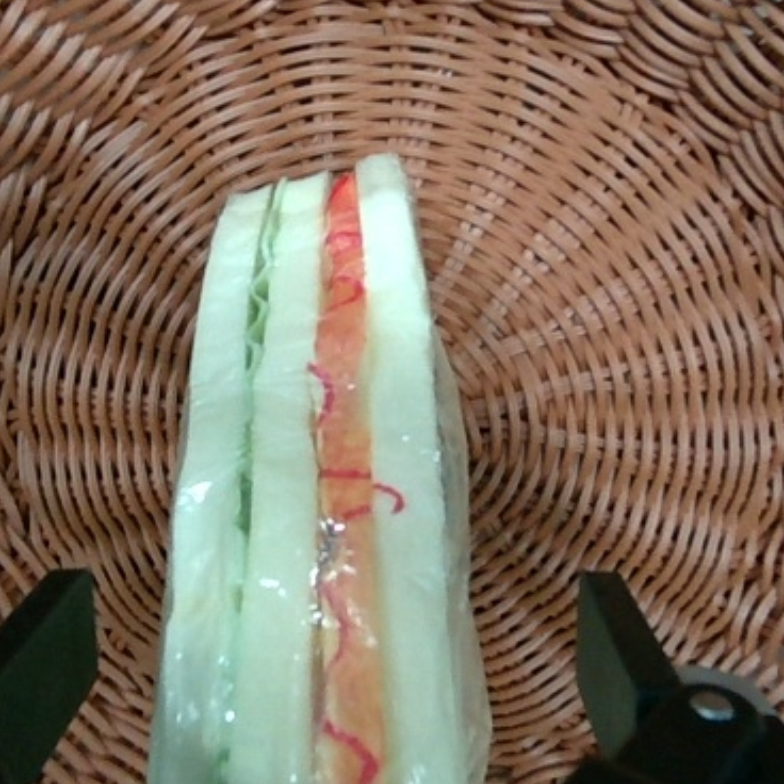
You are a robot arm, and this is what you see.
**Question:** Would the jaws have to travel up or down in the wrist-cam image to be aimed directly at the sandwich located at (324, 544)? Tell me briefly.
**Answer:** I'd say up.

